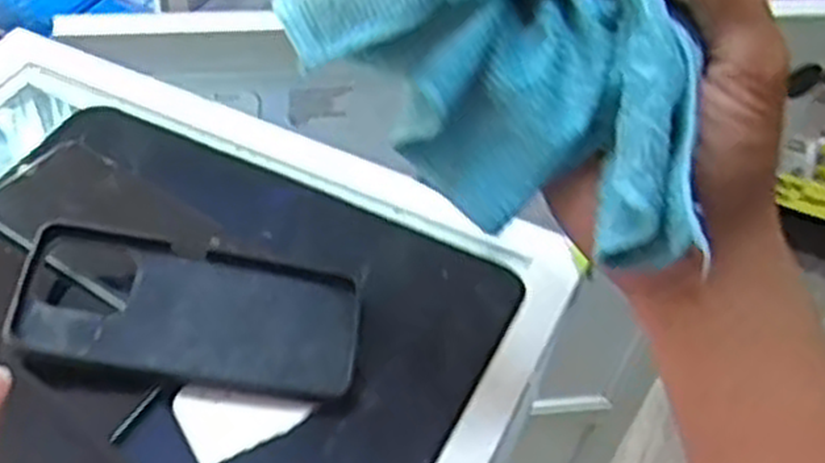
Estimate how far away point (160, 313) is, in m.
0.45
